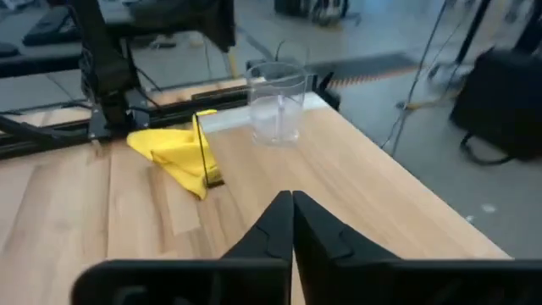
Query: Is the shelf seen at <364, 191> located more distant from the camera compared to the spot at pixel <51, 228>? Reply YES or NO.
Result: NO.
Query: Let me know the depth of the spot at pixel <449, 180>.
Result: 1730 millimetres.
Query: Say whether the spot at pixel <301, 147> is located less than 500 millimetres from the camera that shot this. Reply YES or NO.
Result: YES.
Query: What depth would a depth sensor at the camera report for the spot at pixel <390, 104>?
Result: 2545 millimetres.
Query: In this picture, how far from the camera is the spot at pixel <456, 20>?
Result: 4110 millimetres.
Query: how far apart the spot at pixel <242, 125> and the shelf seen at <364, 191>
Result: 182 millimetres.
